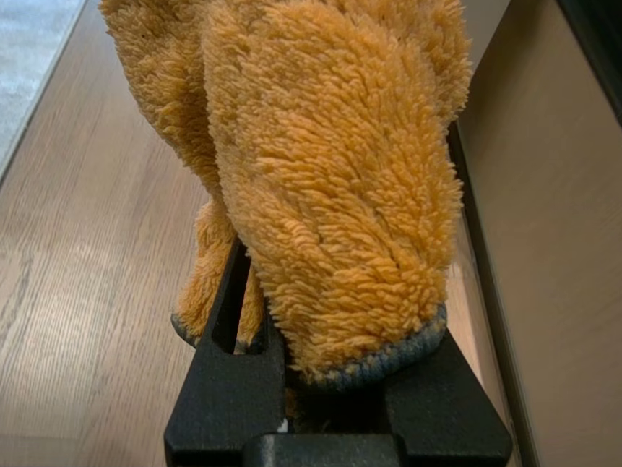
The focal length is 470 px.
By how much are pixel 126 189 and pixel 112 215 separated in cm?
6.5

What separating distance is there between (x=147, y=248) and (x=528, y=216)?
625 mm

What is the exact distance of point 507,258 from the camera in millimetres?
776

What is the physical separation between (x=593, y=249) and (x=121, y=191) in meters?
0.768

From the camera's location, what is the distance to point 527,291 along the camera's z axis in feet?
2.348

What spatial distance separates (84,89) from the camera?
1009 millimetres

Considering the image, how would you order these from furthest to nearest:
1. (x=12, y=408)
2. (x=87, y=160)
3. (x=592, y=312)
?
1. (x=87, y=160)
2. (x=12, y=408)
3. (x=592, y=312)

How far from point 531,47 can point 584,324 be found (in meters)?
0.413

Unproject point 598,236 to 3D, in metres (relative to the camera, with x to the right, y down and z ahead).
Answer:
(0.338, 0.002, 0.576)

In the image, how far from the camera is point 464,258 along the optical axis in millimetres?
897

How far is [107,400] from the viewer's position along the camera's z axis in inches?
26.53

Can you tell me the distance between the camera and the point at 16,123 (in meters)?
0.925

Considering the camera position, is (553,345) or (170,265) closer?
(553,345)

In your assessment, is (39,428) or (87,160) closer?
(39,428)

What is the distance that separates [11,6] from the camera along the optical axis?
3.709ft

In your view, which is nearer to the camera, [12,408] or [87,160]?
[12,408]

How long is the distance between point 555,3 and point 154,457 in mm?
851

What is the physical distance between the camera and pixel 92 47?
3.572ft

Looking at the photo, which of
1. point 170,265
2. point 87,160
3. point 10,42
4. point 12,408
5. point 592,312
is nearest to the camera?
point 592,312

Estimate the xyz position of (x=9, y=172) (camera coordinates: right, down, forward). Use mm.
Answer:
(-595, -121, 864)

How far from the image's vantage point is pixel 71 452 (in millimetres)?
632

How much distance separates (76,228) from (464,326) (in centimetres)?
70.8

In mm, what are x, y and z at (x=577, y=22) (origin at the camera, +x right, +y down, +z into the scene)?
(344, -275, 623)
